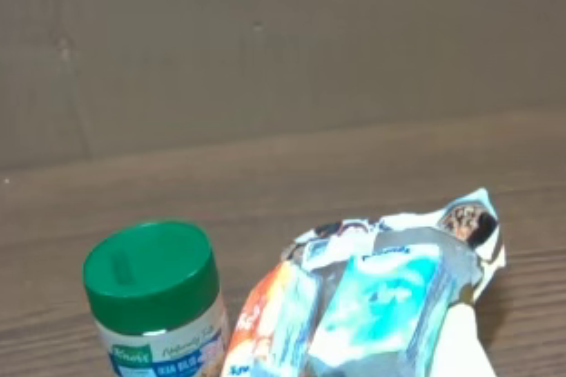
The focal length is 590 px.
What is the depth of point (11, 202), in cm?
55.3
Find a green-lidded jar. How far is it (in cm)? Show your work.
Pixel: (149, 267)
Opposite edges: (97, 323), (222, 298)
Size in pixels = sqrt((222 - 97)^2 + (323 - 298)^2) = 127 px
True size ≈ 6.1 cm
Distance from the camera = focal length * true size / size in pixels = 590 * 6.1 / 127 = 28.3 cm
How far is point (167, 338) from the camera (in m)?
0.279
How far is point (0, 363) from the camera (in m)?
0.360
